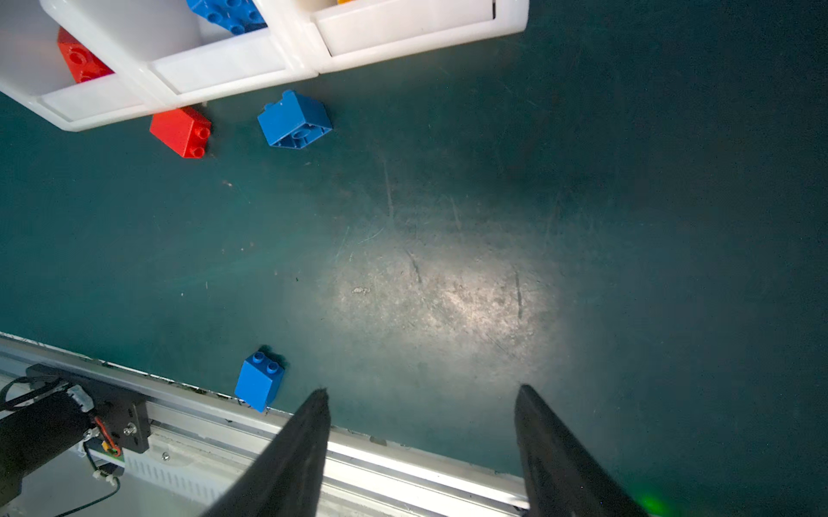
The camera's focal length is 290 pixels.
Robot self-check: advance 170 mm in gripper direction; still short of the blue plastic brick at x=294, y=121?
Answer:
no
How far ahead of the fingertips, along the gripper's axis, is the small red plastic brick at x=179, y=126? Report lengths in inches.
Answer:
7.2 in
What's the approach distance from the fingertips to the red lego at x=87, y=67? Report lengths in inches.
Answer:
7.5 in
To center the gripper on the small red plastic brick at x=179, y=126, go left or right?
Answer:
left
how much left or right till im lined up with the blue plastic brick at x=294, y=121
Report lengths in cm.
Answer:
7.3 cm left
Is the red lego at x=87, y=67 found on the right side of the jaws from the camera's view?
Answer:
no
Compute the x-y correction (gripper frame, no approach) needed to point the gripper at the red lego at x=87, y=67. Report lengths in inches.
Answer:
9.5 in left, 4.0 in up
